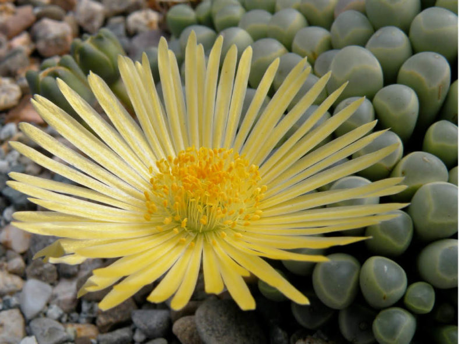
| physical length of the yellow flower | 5.7 centimetres |
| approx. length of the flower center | 1.8 centimetres |
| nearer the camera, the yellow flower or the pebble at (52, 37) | The yellow flower |
